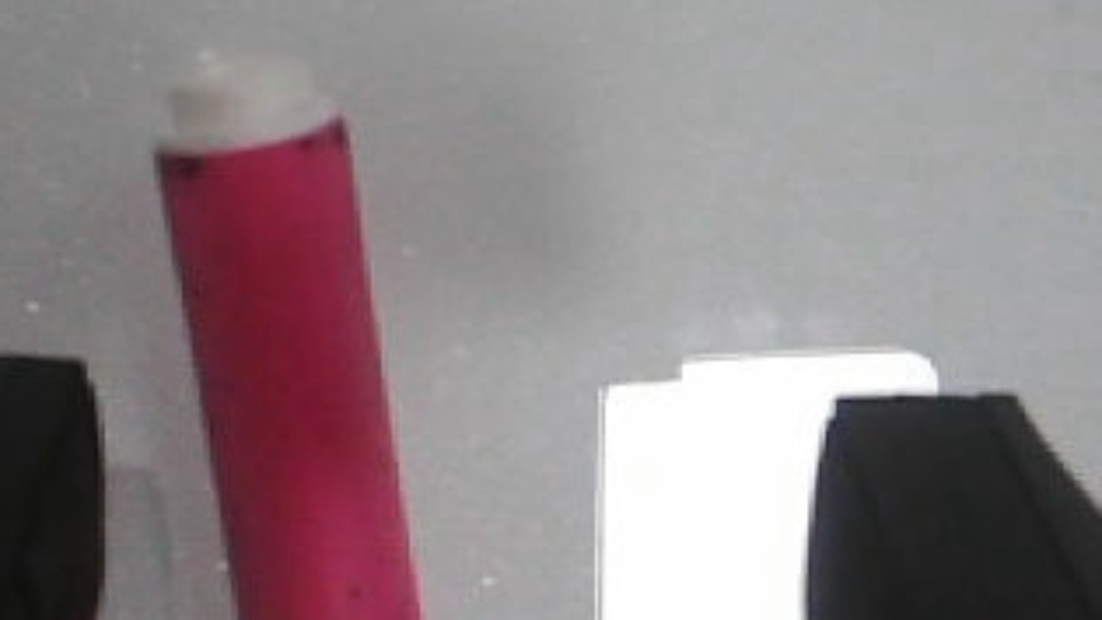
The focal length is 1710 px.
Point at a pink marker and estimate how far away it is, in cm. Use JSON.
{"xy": [257, 166], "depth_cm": 13.6}
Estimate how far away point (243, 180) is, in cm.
13.6
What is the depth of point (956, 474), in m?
0.101
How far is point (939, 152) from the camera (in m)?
0.162
